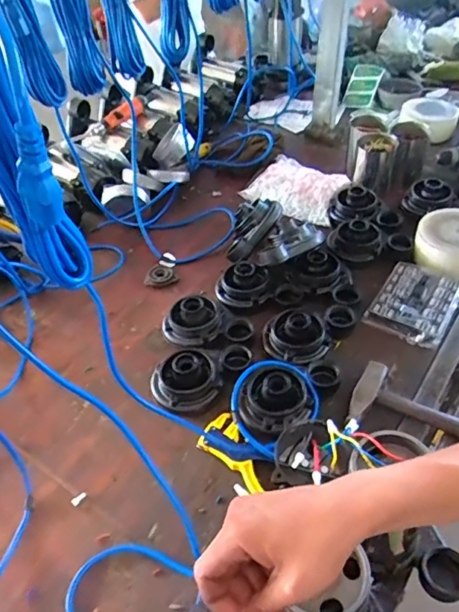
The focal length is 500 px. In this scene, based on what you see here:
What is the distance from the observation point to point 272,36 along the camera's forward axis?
1639mm

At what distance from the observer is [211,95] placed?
1508mm

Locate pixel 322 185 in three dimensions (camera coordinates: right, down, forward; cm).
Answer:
(22.1, -28.4, 117.8)

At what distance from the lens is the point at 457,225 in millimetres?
997

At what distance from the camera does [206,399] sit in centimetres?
79.6

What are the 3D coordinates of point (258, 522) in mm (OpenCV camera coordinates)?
(21, 150, 338)

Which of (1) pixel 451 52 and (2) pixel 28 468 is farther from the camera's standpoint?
(1) pixel 451 52

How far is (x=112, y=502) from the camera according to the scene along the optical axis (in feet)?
2.348

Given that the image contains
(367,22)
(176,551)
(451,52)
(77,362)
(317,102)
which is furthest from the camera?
(367,22)

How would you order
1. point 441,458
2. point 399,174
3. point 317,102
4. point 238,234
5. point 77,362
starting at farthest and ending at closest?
point 317,102 → point 399,174 → point 238,234 → point 77,362 → point 441,458

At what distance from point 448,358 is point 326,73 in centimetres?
80.7

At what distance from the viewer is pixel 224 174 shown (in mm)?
1354

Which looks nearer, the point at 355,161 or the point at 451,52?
the point at 355,161

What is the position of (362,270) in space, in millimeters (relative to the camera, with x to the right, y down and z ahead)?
(281, -74, 1038)

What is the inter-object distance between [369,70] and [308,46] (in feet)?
0.840

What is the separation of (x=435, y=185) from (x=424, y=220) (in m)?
0.142

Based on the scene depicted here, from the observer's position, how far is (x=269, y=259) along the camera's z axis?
0.945m

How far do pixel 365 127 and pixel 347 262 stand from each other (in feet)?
1.278

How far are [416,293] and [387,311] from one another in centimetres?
8.2

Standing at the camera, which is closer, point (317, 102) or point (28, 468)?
point (28, 468)

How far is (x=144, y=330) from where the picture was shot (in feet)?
3.096

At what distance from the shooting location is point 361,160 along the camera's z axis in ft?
3.811

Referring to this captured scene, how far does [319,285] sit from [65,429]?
52.2cm
